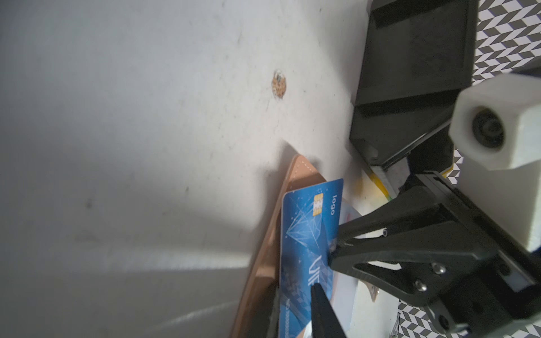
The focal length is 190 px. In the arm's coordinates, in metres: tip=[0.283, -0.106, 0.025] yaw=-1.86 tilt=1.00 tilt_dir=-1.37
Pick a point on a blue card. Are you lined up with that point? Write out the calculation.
Blue card: pixel (307, 234)
Spot straight below the gripper: (280, 284)
Gap right in the picture ≈ 0.018 m
Gap up in the picture ≈ 0.020 m
Picture right, in the arm's axes = (cos(yaw), sin(yaw)) = (cos(-1.86), sin(-1.86)) = (-0.285, -0.958)
Picture up, in the arm's axes = (-sin(yaw), cos(yaw)) = (0.958, -0.285)
Move = gap right × picture right + gap up × picture up = 0.018 × (-0.285, -0.958) + 0.020 × (0.958, -0.285) = (0.014, -0.023) m
Goal = tip + move = (0.283, -0.106) + (0.014, -0.023) = (0.297, -0.129) m
Length of the move = √(0.014² + (-0.023)²) = 0.027 m
Lined up (within 0.02 m)? 0.027 ≥ 0.02, so no
